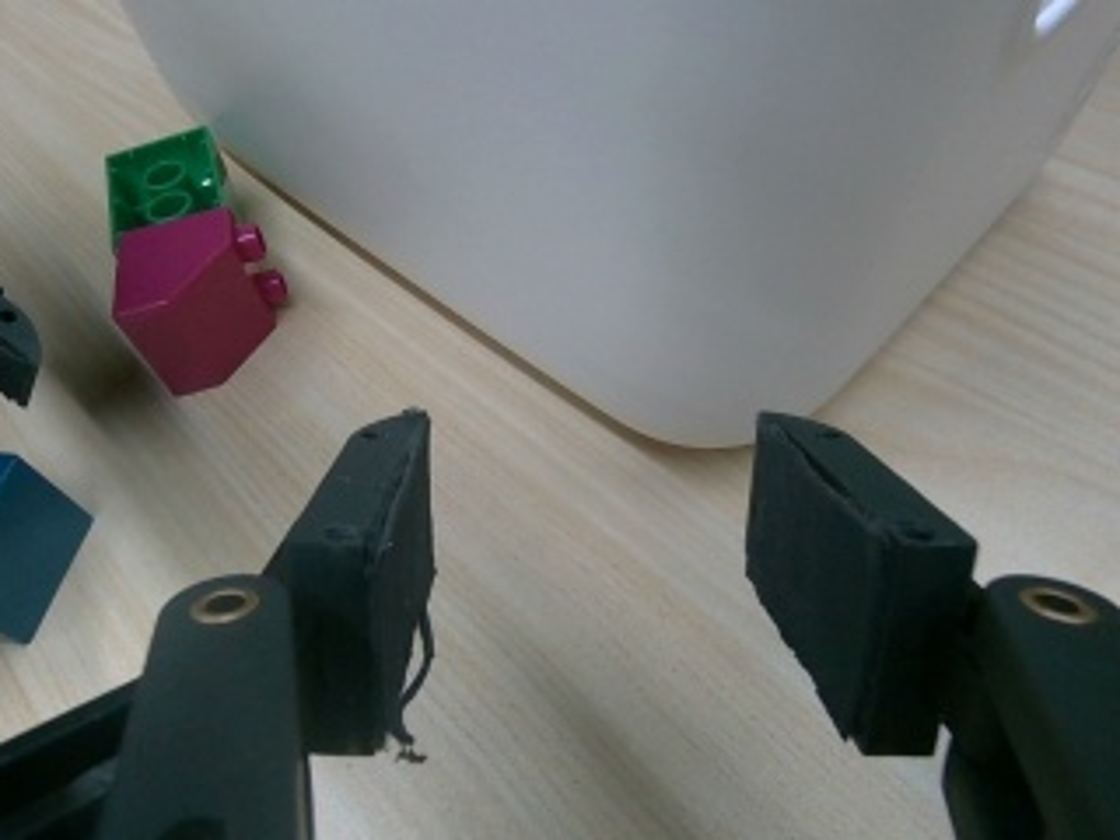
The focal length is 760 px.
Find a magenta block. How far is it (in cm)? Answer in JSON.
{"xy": [197, 302], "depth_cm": 18.4}
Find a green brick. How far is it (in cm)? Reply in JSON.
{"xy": [166, 176], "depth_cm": 22.7}
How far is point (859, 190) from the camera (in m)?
0.10
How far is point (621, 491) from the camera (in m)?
0.17
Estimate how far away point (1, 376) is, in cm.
16.2
